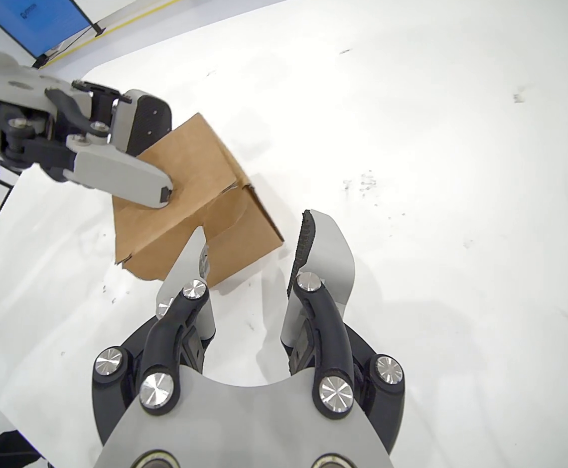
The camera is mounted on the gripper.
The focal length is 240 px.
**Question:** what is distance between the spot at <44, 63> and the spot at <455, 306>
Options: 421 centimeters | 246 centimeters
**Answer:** 421 centimeters

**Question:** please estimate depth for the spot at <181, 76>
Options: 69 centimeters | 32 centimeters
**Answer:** 32 centimeters

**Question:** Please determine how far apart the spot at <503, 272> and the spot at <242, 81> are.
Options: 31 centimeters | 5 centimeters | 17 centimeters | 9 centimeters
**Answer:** 31 centimeters

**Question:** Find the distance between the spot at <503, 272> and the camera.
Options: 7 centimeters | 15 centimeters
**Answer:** 15 centimeters

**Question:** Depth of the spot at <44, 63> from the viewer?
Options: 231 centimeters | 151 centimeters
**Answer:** 231 centimeters

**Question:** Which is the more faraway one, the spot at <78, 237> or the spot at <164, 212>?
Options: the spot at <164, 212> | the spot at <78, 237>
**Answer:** the spot at <78, 237>

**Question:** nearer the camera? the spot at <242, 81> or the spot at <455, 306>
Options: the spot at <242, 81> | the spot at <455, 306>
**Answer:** the spot at <455, 306>

